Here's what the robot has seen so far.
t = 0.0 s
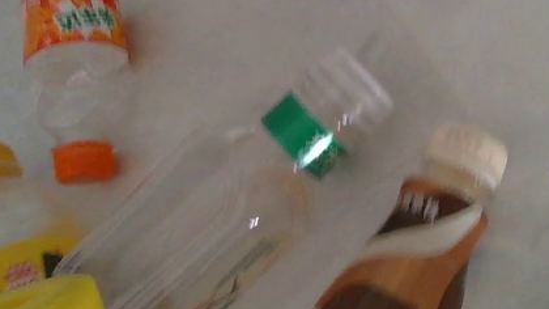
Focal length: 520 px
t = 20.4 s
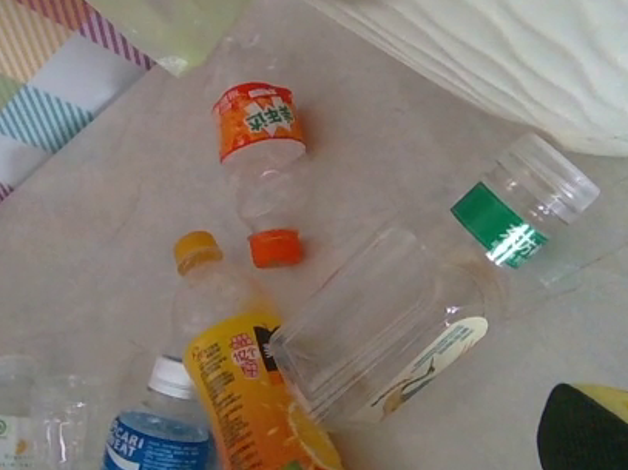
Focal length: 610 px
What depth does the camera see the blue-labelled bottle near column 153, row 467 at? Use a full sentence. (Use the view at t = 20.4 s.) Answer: As far as I can tell, the blue-labelled bottle near column 153, row 467 is 35.0 centimeters from the camera.
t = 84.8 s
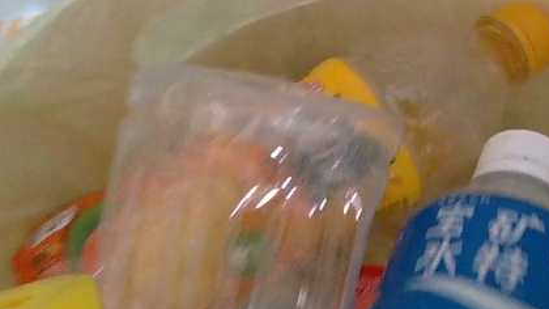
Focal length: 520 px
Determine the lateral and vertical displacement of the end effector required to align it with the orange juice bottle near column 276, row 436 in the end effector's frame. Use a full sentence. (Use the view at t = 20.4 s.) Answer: Pointing the fingers straight at the orange juice bottle near column 276, row 436 calls for a shift of 2.1 centimeters to the right and 16.6 centimeters down.
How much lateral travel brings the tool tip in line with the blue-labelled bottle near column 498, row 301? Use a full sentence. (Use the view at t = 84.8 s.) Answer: Centering the tool tip on the blue-labelled bottle near column 498, row 301 calls for a sideways translation of 3.1 centimeters to the right.
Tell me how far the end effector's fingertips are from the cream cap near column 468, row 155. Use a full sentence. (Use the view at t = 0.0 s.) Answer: The separation between the fingertips and the cream cap near column 468, row 155 measures 12.3 centimeters.
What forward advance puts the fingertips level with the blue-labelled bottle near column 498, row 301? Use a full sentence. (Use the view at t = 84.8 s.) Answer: The remaining forward travel before the fingers are even with the blue-labelled bottle near column 498, row 301 is 1.3 centimeters.
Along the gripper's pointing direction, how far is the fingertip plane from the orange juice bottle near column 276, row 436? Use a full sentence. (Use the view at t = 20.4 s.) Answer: Only counting the approach direction, the orange juice bottle near column 276, row 436 is forward of the fingertip plane by 14.5 centimeters.
